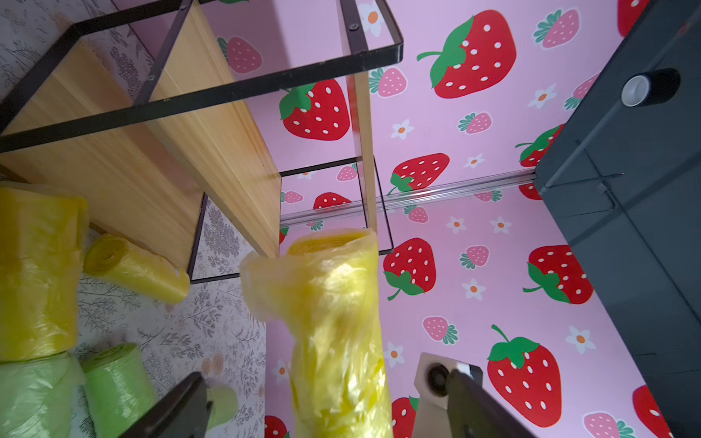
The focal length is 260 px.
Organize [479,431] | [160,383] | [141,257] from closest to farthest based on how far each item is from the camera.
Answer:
[479,431], [141,257], [160,383]

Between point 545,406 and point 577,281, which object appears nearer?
point 545,406

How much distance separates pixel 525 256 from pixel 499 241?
0.08m

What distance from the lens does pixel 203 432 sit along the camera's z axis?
0.249ft

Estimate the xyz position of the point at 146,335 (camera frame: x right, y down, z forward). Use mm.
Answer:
(-287, 153, 340)

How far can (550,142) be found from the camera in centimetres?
82.1

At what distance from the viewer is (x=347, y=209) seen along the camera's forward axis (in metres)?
0.93

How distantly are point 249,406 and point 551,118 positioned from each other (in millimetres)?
1012

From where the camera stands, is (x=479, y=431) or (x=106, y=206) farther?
(x=106, y=206)

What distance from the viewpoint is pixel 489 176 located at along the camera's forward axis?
91.3cm

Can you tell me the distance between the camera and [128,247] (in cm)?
29.1

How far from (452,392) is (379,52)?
0.19 meters

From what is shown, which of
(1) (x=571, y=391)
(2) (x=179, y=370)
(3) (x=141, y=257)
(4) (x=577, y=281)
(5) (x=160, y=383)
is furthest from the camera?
(4) (x=577, y=281)

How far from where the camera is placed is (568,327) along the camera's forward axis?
705mm

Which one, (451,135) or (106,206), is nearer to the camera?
(106,206)

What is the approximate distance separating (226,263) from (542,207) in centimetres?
93.9

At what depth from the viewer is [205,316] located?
1.550ft

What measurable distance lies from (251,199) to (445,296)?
0.63m

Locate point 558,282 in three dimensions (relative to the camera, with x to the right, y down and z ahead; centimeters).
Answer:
(57.1, 16.7, 76.0)

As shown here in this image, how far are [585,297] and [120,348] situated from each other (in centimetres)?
100.0

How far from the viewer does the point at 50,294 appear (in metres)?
0.20

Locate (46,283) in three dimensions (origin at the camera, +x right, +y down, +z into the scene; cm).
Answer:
(-26.2, 5.1, 20.4)

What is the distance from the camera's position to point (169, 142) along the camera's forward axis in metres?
0.21
